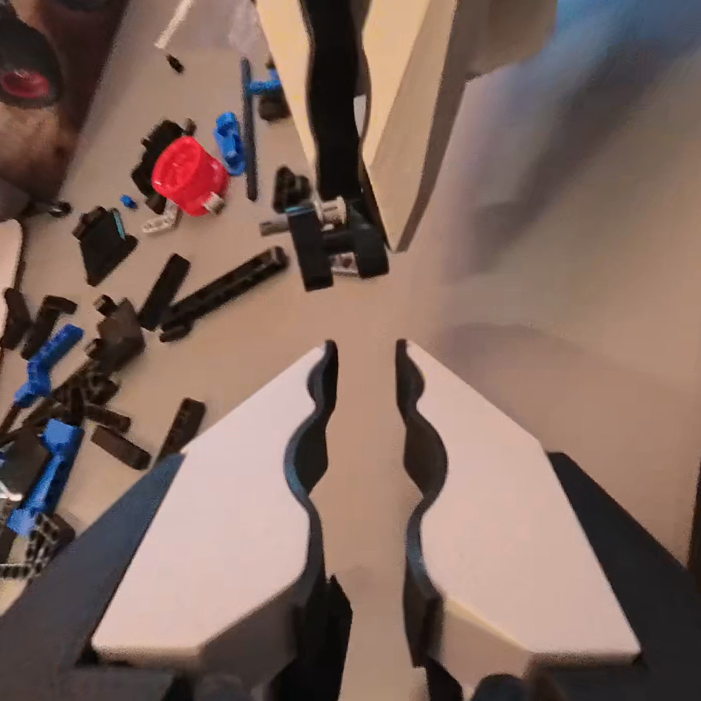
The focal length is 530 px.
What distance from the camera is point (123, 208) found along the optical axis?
32.2 centimetres

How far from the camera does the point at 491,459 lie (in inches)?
3.56

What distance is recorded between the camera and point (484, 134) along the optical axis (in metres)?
0.203

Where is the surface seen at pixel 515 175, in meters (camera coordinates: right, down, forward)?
(0.058, -0.058, 0.189)

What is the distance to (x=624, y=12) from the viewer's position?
0.191 meters

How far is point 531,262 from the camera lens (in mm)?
173

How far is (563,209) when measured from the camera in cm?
17.4

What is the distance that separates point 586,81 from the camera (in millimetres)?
188

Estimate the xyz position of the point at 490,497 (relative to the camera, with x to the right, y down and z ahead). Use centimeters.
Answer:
(2.3, 2.4, 8.2)

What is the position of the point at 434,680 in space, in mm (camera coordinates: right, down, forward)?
(24, 95, 139)

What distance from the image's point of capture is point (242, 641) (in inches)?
2.46

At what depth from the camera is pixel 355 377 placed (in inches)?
7.59
